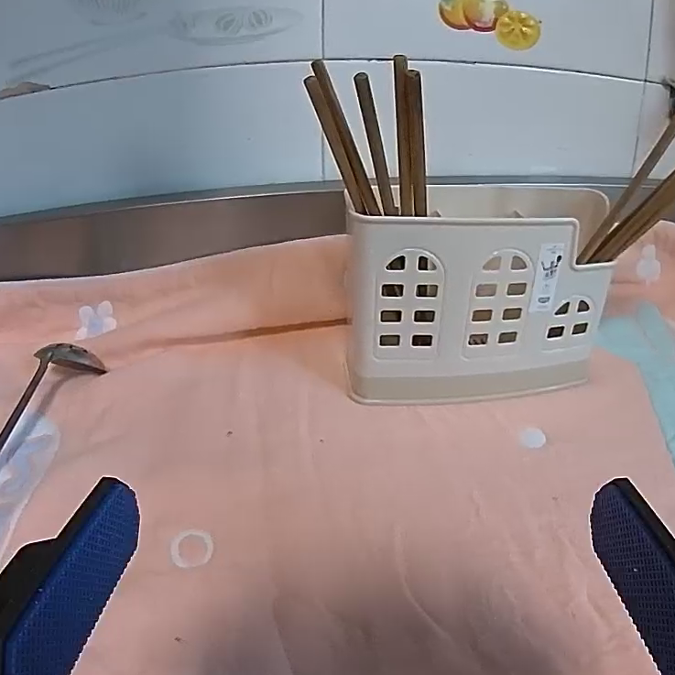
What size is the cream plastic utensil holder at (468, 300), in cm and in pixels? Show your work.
True span ≈ 15.4 cm
Opposite edges: (479, 186), (480, 398)
Span in the image = √((480 − 479)² + (398 − 186)²) = 212 px
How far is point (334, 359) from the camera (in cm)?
44.9
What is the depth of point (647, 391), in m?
0.417
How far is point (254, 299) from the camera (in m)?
0.463
